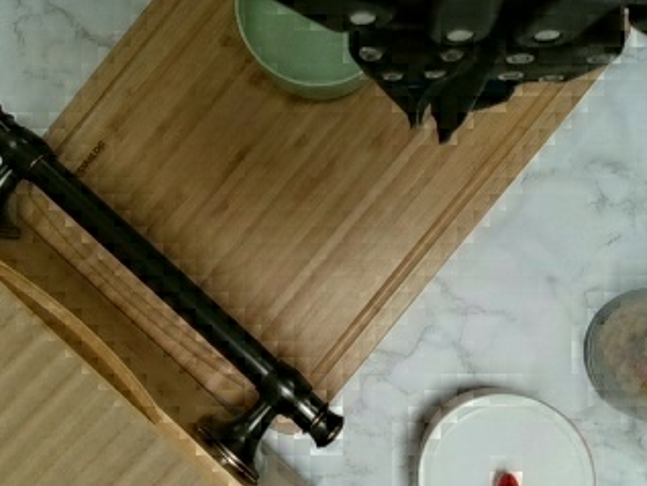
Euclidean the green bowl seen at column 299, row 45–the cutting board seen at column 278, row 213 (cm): 12.7
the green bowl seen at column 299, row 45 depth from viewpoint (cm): 47.4
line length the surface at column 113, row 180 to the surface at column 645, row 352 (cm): 38.5
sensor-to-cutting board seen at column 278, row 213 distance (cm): 47.4
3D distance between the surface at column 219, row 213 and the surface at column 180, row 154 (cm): 5.5
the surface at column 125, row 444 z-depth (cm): 45.2
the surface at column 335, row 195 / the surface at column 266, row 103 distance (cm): 8.8
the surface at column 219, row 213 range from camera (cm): 47.6
